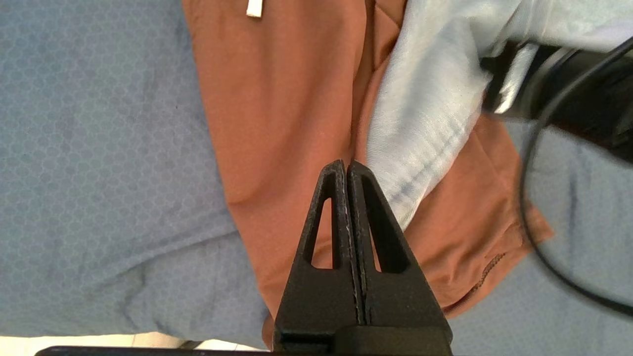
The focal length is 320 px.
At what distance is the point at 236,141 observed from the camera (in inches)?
9.15

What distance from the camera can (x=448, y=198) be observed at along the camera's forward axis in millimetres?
234

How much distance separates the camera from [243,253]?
0.251 m

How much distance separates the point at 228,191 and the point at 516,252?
0.239 meters

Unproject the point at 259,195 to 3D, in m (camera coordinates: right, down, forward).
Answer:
(-0.041, 0.009, 0.229)

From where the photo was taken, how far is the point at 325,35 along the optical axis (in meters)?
0.244

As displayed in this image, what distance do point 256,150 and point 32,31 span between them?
0.168 m

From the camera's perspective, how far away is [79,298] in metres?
0.233

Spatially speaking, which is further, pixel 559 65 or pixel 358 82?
pixel 358 82

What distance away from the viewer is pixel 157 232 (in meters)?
0.235

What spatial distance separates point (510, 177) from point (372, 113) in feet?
0.409

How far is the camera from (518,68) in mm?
199

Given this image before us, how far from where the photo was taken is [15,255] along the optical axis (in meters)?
0.215

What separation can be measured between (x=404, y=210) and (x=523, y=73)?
0.369ft

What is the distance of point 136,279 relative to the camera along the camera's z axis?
0.779 feet

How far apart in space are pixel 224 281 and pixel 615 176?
0.424 meters

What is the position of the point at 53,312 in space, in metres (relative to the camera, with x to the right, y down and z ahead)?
(-0.193, 0.096, 0.233)

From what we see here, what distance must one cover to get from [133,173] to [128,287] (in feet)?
0.279

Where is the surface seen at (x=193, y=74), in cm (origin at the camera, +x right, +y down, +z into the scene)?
(-9.4, -8.1, 24.3)
